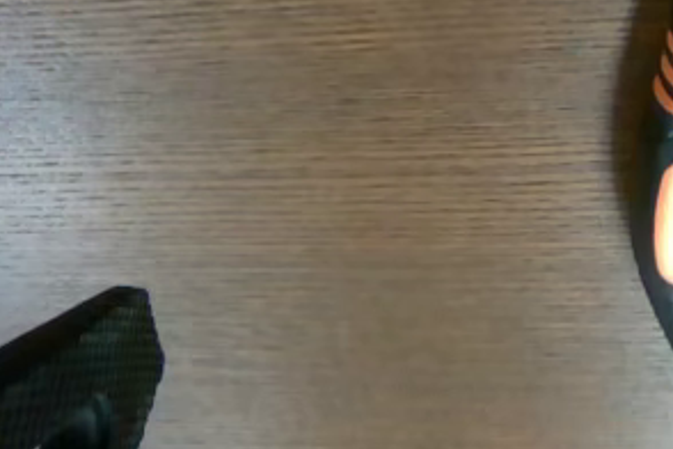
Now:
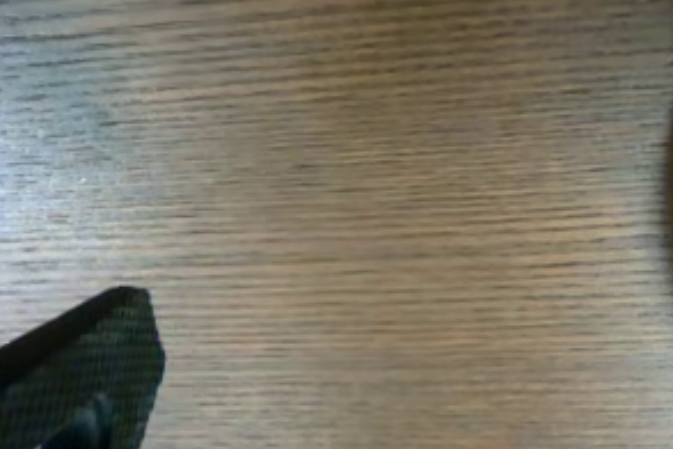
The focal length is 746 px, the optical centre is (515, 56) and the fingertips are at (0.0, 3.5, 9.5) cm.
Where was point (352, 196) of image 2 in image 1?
[381, 124]
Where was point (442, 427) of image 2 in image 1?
[439, 320]
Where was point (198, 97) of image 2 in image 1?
[272, 44]
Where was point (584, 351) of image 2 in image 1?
[552, 255]
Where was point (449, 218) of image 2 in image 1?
[454, 144]
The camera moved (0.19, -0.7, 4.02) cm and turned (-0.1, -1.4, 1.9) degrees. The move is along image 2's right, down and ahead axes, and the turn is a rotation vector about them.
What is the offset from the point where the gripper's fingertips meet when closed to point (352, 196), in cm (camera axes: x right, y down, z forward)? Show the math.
In image 1: (381, 124)
Lens distortion: small
With the camera's turn undone = (381, 124) rotated by (0.1, 1.4, -1.9) degrees = (402, 127)
Shift in y = 127 - 196 = -69 px
Pixels from centre = 127 - 56 = 71 px
Depth = (focal length × move down - pixels from centre × move ahead) / shift = (746 × (-0.7) - 71 × 4.02) / (-69) = (-522.2 - 285.42) / (-69) = -807.62 / (-69) = 11.7 cm
Right of the camera = (x - centre x) × depth / focal length = (352 - 515) × 11.7 / 746 = -2.6 cm
Down from the camera = (y - centre y) × depth / focal length = (196 - 56) × 11.7 / 746 = 2.2 cm
From the fingertips = (right, down, depth) - fingertips = (-2.6, 2.2, 11.7) - (0.0, 3.5, 9.5) = (-2.6, -1.3, 2.2) cm
Between the fingers? no
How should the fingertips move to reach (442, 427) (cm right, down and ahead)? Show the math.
In image 1: (439, 320)
Lens distortion: small
With the camera's turn undone = (439, 320) rotated by (0.1, 1.4, -1.9) degrees = (466, 320)
Shift in y = 320 - 427 = -107 px
Pixels from centre = 320 - 56 = 264 px
Depth = (focal length × move down - pixels from centre × move ahead) / shift = (746 × (-0.7) - 264 × 4.02) / (-107) = (-522.2 - 1061.28) / (-107) = -1583.48 / (-107) = 14.8 cm
Right of the camera = (x - centre x) × depth / focal length = (442 - 515) × 14.8 / 746 = -1.4 cm
Down from the camera = (y - centre y) × depth / focal length = (427 - 56) × 14.8 / 746 = 7.4 cm
From the fingertips = (right, down, depth) - fingertips = (-1.4, 7.4, 14.8) - (0.0, 3.5, 9.5) = (-1.4, 3.9, 5.3) cm
Between the fingers? no
